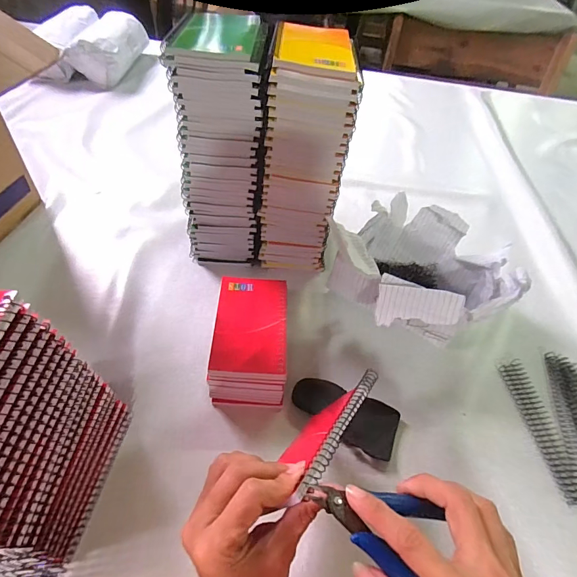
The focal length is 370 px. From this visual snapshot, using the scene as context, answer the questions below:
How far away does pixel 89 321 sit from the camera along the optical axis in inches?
18.86

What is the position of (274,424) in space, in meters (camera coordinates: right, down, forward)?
(-0.016, 0.150, 0.407)

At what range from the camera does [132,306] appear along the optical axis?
0.499 m

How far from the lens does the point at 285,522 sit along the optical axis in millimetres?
238

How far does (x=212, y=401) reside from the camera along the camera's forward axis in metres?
0.418

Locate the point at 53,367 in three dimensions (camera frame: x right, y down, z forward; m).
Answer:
(-0.168, 0.056, 0.264)

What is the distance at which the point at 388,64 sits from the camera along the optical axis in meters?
1.956

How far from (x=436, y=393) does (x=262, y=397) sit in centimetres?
21.1

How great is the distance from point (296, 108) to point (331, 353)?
0.290 metres

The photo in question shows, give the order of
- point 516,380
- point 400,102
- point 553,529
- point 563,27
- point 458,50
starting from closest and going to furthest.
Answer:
point 553,529 → point 516,380 → point 400,102 → point 563,27 → point 458,50

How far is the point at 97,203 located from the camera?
620mm

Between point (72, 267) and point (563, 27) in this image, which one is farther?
point (563, 27)

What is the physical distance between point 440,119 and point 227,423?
908 mm

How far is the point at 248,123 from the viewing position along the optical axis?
15.81 inches

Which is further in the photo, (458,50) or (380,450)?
(458,50)

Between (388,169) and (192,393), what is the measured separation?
0.642m

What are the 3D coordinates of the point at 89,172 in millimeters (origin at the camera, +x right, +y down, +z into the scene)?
(-358, -208, 663)

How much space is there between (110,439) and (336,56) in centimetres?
43.7

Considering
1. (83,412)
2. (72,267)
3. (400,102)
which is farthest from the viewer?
(400,102)

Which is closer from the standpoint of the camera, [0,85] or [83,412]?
[83,412]

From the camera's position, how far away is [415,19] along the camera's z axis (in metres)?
1.996

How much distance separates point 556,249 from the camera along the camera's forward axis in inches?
24.64

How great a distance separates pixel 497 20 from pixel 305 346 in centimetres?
232.9
